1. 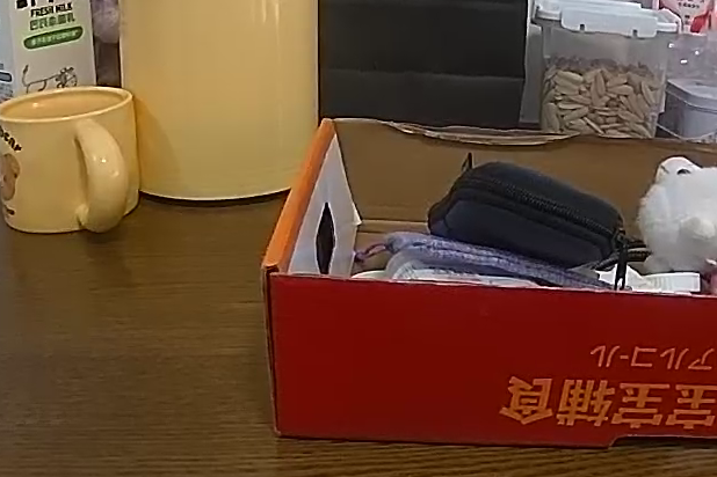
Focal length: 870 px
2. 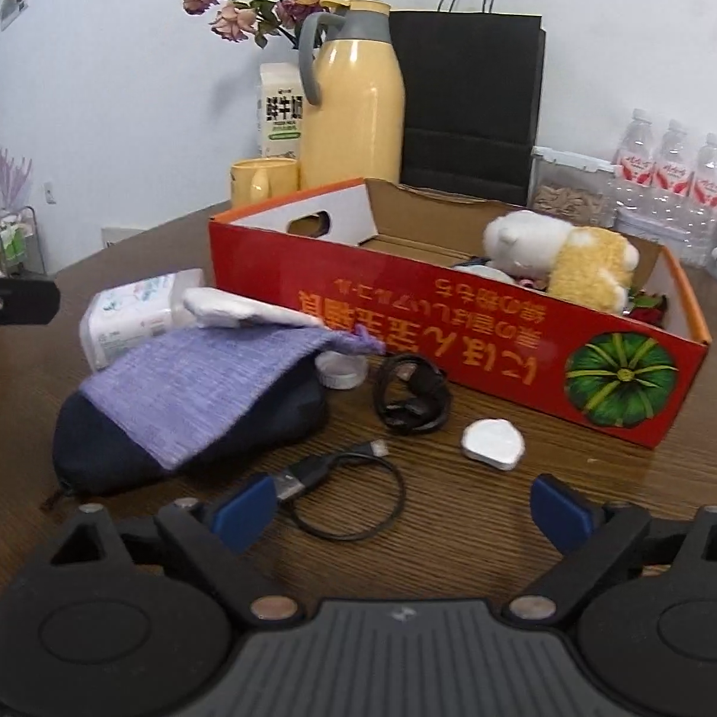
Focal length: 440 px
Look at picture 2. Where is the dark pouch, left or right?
left
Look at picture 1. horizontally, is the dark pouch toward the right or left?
right
